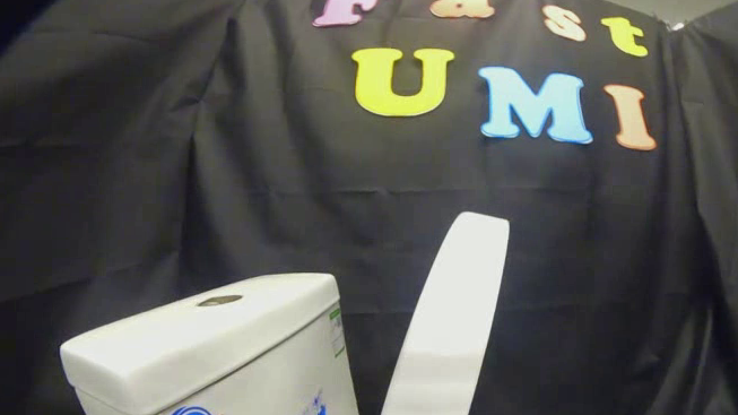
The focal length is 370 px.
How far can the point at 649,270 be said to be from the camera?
973 mm

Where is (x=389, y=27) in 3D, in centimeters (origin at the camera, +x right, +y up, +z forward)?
(2.0, 77.2, 122.7)

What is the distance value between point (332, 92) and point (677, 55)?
1.388 meters

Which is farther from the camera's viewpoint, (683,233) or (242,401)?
(683,233)

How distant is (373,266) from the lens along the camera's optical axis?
103.4 centimetres

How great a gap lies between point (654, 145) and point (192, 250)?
1586 millimetres

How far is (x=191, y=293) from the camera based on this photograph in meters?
0.998

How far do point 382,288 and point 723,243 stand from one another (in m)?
1.115

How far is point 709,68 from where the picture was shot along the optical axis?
2.921ft

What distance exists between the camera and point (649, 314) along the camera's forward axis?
37.17 inches

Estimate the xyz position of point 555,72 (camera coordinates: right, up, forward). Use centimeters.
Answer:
(59.9, 59.4, 113.2)

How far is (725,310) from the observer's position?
0.714 metres

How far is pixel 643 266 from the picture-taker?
0.979 meters

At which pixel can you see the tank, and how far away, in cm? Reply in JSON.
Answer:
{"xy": [224, 387], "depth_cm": 22.9}

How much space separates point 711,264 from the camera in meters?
0.823

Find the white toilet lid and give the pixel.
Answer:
[451, 331]

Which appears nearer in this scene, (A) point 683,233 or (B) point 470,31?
(A) point 683,233

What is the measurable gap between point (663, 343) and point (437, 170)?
1.051 metres

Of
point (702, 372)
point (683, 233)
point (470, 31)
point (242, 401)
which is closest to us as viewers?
point (242, 401)
